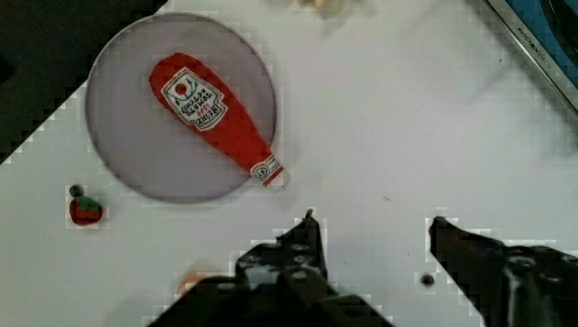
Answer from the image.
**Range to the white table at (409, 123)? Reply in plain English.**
The camera is 54.4 cm from the white table at (409, 123).

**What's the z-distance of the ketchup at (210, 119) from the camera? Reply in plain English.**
The camera is 49.9 cm from the ketchup at (210, 119).

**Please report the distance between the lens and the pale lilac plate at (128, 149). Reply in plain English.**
Around 53.0 cm.

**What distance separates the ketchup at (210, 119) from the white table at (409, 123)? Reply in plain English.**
25.2 cm

